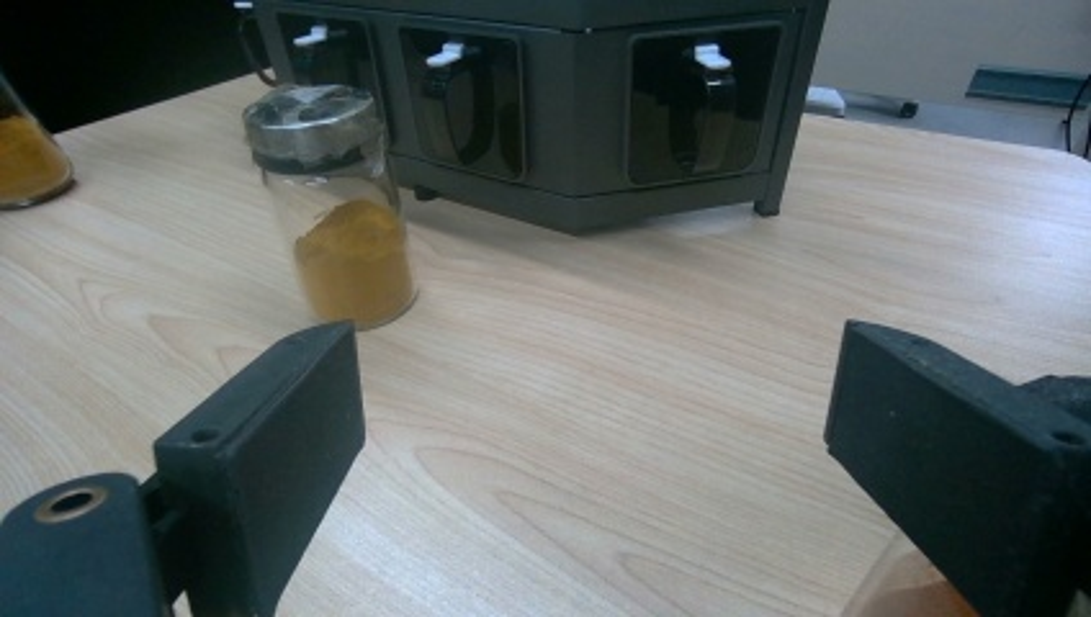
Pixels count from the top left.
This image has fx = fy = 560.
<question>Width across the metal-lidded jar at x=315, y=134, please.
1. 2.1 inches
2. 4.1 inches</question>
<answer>1. 2.1 inches</answer>
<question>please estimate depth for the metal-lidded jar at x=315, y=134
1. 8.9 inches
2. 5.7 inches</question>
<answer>1. 8.9 inches</answer>
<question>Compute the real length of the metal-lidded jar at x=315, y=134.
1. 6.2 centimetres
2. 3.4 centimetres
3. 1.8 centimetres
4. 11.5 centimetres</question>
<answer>4. 11.5 centimetres</answer>
